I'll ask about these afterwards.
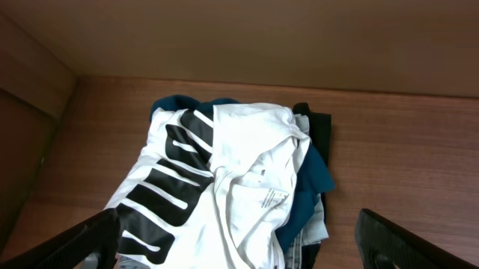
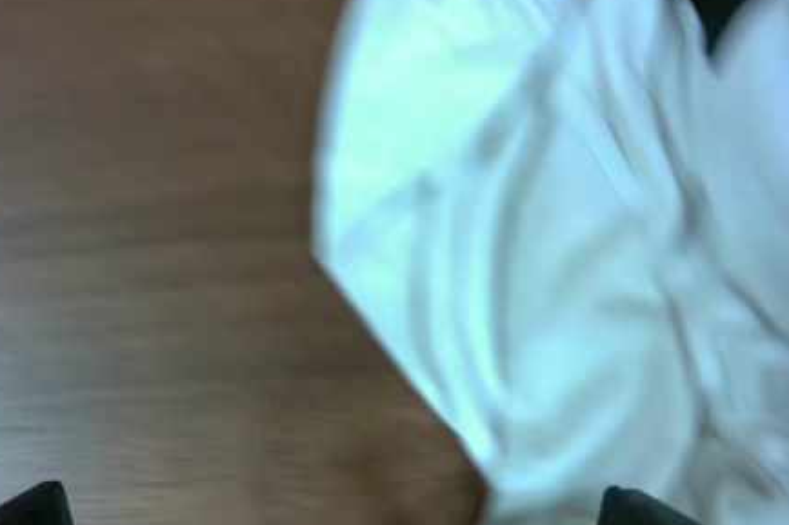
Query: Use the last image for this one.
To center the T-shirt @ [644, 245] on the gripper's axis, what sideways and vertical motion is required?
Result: Right by 79 millimeters, up by 19 millimeters.
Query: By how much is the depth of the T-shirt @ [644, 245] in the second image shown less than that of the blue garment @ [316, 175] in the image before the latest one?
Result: 177 millimeters.
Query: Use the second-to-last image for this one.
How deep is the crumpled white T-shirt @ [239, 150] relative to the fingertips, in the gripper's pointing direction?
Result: 196 millimeters.
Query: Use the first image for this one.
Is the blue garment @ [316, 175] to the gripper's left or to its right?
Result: Right.
